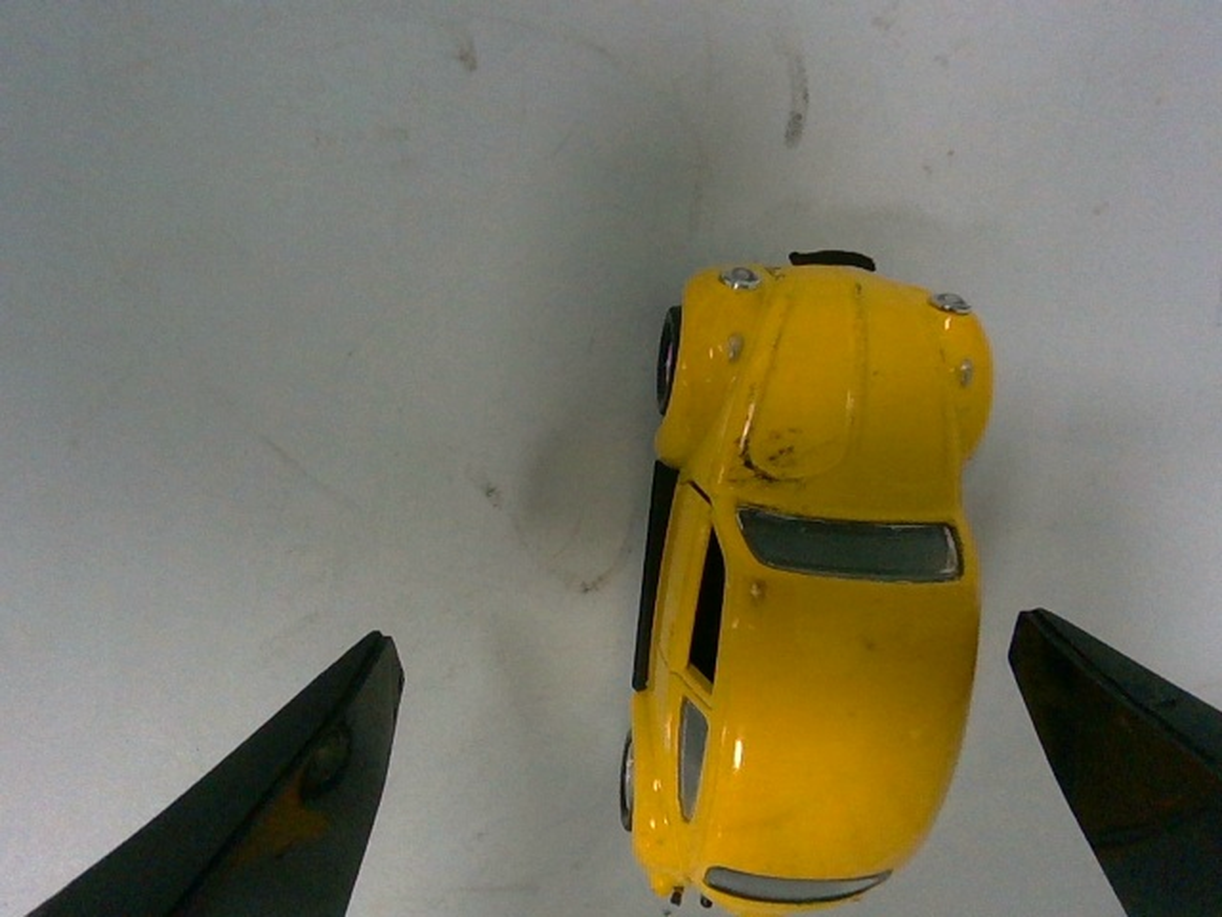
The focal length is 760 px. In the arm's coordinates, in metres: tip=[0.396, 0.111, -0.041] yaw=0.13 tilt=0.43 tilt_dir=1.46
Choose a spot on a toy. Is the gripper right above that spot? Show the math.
Toy: at (804, 669)
Where the gripper would land: (671, 638)
Gap right in the image ≈ 0.012 m
Gap up in the image ≈ 0.001 m
Image right, in the arm's axes = (cos(yaw), sin(yaw)) = (cos(0.13), sin(0.13)) = (0.992, 0.130)
Image up, in the arm's axes = (-sin(yaw), cos(yaw)) = (-0.130, 0.992)
Move = gap right × image right + gap up × image up = 0.012 × (0.992, 0.130) + 0.001 × (-0.130, 0.992) = (0.012, 0.003) m
Goal = tip + move = (0.396, 0.111) + (0.012, 0.003) = (0.408, 0.114) m
Distance to move = √(0.012² + 0.003²) = 0.012 m
Lined up (within 0.02 m)? 0.012 < 0.02, so yes
